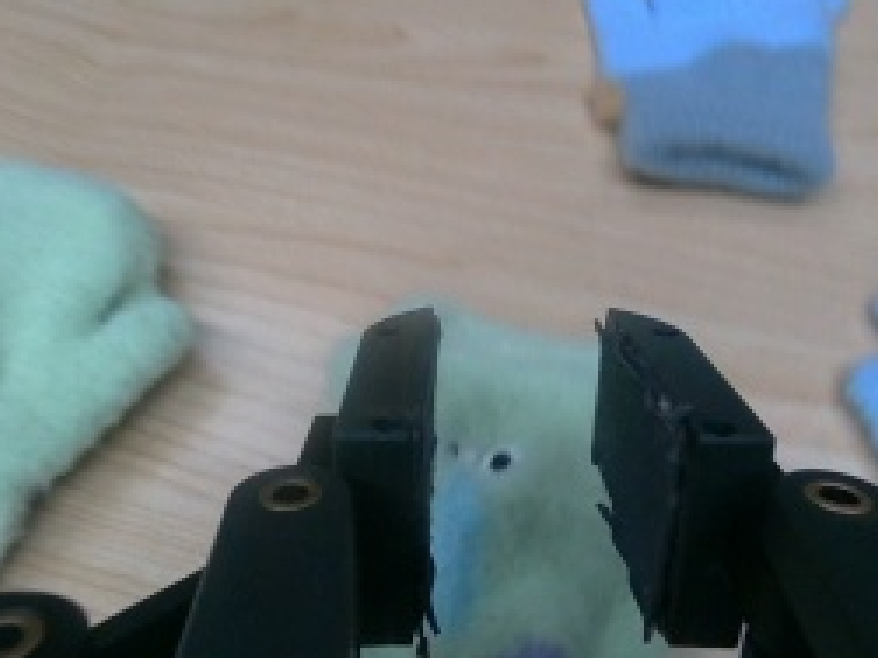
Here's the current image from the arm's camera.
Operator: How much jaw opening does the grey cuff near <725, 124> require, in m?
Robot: It measures about 0.058 m.
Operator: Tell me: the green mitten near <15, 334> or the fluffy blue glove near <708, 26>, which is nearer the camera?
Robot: The green mitten is closer to the camera.
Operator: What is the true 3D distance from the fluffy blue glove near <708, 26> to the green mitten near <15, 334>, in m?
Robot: About 0.223 m.
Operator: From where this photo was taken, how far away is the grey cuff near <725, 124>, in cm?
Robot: About 21.1 cm.
